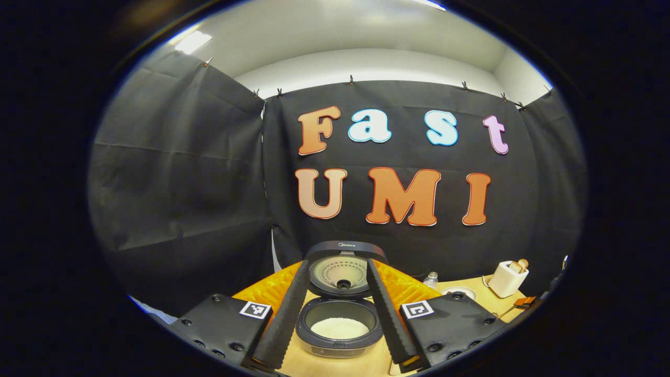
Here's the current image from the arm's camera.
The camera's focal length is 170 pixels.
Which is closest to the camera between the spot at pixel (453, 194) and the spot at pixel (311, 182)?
the spot at pixel (453, 194)

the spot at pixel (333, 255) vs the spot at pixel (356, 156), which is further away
the spot at pixel (356, 156)

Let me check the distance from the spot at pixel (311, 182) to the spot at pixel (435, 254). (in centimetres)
80.5 centimetres

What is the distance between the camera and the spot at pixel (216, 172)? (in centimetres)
69.9 centimetres

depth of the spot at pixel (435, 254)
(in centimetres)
66.7 centimetres

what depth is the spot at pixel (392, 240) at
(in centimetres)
76.2 centimetres

